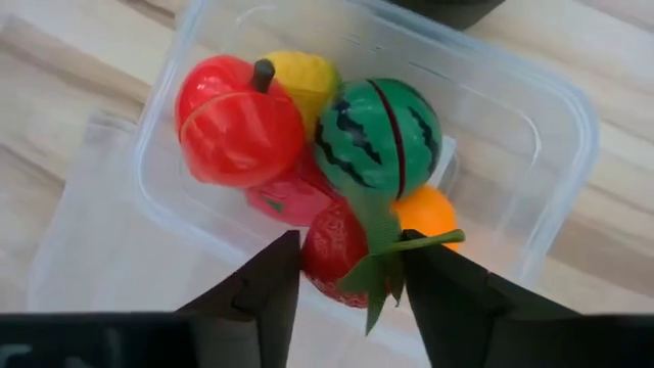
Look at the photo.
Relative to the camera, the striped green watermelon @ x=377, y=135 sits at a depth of 14.0 cm.
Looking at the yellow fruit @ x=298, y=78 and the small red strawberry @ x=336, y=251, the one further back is the yellow fruit.
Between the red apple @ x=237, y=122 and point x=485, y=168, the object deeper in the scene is point x=485, y=168.
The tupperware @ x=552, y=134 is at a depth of 20.5 cm.
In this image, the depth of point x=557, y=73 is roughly 20.5 cm.
